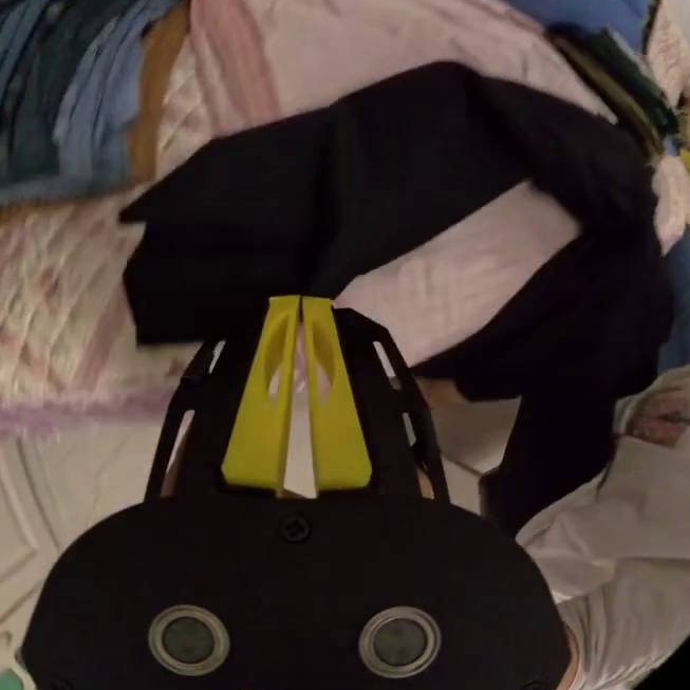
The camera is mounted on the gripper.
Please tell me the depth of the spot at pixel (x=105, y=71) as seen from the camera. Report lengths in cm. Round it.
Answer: 14
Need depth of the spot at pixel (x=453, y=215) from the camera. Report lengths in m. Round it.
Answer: 0.30
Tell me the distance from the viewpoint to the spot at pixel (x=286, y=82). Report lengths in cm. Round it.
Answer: 27
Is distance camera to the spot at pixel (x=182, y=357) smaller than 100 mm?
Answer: No.
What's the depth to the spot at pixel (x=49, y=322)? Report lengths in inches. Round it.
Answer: 8
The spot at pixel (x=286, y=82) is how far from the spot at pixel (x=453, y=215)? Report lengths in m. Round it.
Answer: 0.26
